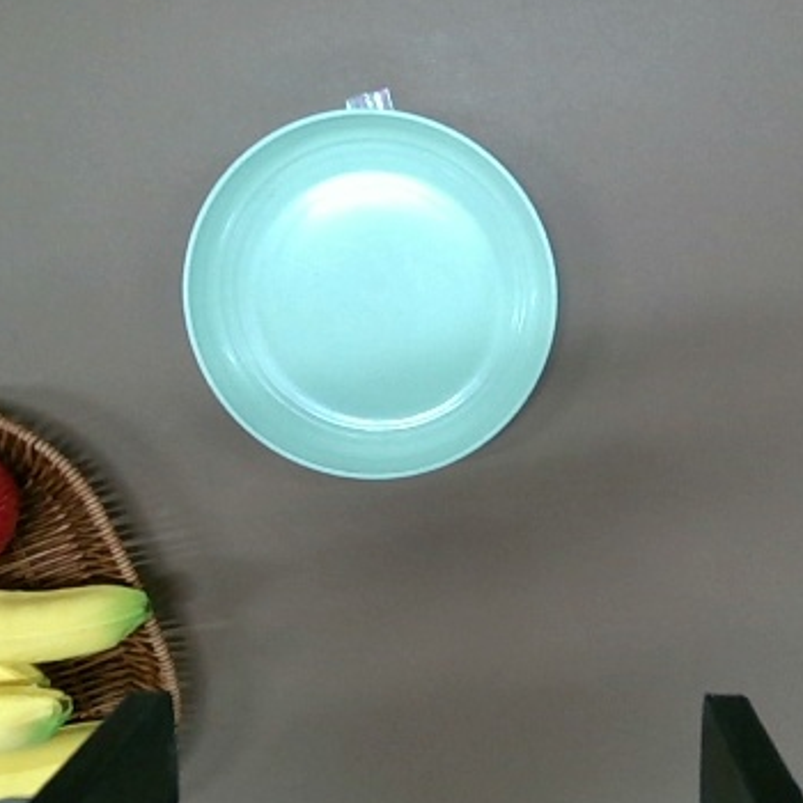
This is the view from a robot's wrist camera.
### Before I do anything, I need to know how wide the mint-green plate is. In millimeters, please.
Approx. 197 millimeters.

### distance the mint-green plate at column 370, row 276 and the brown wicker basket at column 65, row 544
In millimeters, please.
Approx. 237 millimeters.

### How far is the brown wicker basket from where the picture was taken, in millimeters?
Approx. 511 millimeters.

